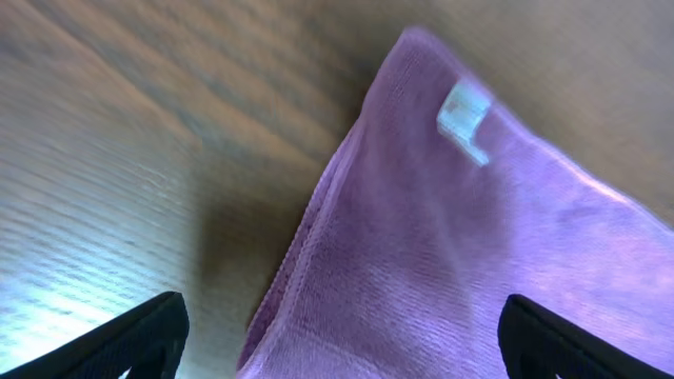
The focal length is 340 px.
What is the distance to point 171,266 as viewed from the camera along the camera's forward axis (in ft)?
0.429

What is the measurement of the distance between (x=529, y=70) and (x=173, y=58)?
180 millimetres

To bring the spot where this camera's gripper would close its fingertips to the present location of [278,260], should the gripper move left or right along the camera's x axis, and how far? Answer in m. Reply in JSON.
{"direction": "left", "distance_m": 0.025}

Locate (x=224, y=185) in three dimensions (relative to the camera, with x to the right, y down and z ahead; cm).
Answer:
(-4.7, -0.2, 13.8)

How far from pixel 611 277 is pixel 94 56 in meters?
0.278

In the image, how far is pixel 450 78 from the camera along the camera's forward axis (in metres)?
0.173

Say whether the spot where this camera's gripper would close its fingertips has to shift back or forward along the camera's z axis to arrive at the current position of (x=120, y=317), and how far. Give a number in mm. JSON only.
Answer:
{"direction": "back", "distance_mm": 20}

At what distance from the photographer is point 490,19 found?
0.183 m

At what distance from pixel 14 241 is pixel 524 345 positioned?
6.41 inches

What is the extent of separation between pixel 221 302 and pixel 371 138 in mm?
95

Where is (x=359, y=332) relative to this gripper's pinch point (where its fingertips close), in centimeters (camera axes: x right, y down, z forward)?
(1.0, 2.9, 5.7)

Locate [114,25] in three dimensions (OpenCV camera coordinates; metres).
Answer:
(-0.086, -0.063, 0.130)

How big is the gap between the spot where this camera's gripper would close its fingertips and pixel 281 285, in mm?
54

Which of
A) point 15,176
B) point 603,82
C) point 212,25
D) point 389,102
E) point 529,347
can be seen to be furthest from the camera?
point 603,82

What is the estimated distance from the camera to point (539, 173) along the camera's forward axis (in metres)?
0.185

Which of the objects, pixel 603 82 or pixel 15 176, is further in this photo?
pixel 603 82

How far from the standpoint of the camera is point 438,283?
0.540 feet

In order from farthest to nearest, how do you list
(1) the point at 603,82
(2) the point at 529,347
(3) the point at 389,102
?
(1) the point at 603,82, (3) the point at 389,102, (2) the point at 529,347

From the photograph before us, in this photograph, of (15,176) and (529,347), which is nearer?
(529,347)

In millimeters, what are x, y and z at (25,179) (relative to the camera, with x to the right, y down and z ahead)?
(-110, -4, 119)

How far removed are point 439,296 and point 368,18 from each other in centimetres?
13.7

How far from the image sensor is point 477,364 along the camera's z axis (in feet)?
0.550

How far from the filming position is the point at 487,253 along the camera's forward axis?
17.3 centimetres

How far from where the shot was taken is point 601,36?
20.7 centimetres

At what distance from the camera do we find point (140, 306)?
8.1 centimetres

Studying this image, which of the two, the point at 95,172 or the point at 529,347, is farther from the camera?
the point at 95,172

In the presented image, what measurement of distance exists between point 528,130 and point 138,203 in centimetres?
19.2
